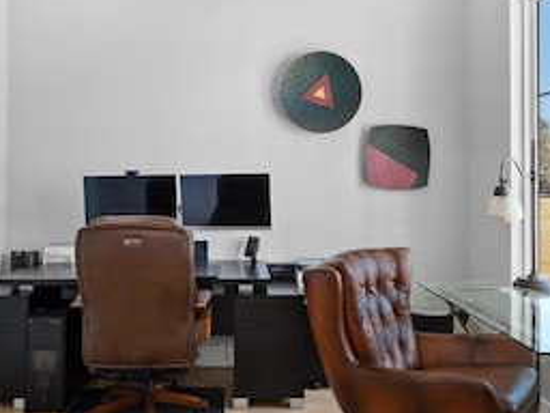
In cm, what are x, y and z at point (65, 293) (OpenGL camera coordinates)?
(-120, -49, -387)

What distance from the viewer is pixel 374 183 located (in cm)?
441

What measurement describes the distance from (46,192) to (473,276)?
2.71 m

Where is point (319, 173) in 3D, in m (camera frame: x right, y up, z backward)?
(0.27, 0.21, -4.40)

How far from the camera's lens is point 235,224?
4.19 m

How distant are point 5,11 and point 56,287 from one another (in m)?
1.78

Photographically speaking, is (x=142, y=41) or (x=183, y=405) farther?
(x=142, y=41)

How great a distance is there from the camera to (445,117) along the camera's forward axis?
447cm

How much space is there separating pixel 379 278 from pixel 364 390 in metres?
0.56

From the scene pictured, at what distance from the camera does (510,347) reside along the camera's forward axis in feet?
10.2

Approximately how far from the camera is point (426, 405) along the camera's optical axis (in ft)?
8.11

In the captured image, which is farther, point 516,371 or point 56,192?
point 56,192

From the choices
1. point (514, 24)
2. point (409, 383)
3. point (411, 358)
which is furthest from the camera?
point (514, 24)

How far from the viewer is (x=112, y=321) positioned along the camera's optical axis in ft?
10.3

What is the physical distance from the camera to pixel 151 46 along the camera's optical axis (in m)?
4.31

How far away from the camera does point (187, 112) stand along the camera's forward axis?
433cm

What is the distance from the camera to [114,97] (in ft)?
14.1

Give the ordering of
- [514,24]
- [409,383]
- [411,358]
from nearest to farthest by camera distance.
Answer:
[409,383], [411,358], [514,24]

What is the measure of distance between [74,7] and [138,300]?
6.99ft

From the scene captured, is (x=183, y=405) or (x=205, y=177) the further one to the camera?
(x=205, y=177)

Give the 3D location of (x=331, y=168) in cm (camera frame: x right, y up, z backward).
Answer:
(35, 24, -440)

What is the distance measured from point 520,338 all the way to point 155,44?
2.96m

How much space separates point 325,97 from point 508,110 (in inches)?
42.3
